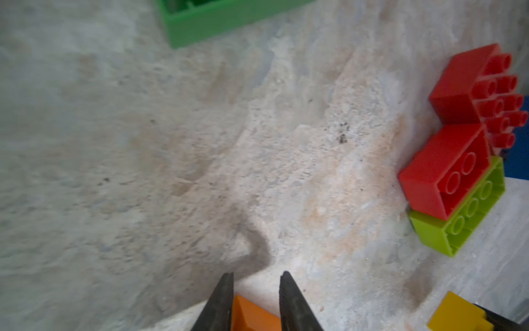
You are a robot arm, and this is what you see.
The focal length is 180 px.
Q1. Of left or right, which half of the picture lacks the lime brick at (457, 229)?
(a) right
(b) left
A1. (b) left

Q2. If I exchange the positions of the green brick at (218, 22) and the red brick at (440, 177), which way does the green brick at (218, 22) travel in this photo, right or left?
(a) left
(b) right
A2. (b) right

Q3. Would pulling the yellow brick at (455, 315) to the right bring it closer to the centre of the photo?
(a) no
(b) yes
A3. (a) no

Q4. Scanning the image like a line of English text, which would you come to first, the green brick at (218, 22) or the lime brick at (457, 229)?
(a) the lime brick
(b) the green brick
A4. (b) the green brick

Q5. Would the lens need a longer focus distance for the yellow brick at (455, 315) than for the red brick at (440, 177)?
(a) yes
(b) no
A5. (a) yes

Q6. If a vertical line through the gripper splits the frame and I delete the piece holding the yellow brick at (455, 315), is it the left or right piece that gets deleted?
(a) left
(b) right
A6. (b) right

